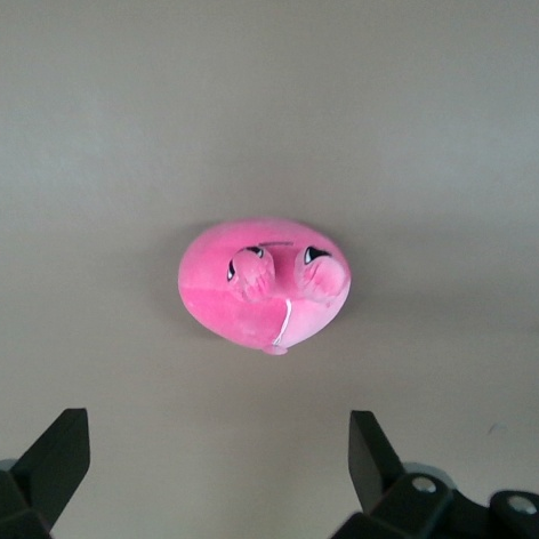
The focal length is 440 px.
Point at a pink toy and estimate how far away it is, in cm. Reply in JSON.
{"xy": [264, 281], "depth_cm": 38.8}
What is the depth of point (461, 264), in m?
0.580
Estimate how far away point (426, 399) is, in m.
0.613
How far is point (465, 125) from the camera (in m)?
0.549
